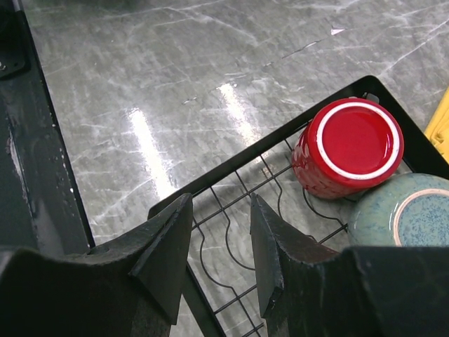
Query: How far must I translate sideways so my jaws align with the red mug at [348, 150]?
Result: Right: 10.7 centimetres.
Query: 13 centimetres forward along the gripper axis — would that still leave it short of the red mug at [348, 150]? Reply YES or NO.
Result: NO.
Query: What depth would a depth sensor at the camera report for the dish rack at [220, 293]?
Result: 32.1 centimetres.
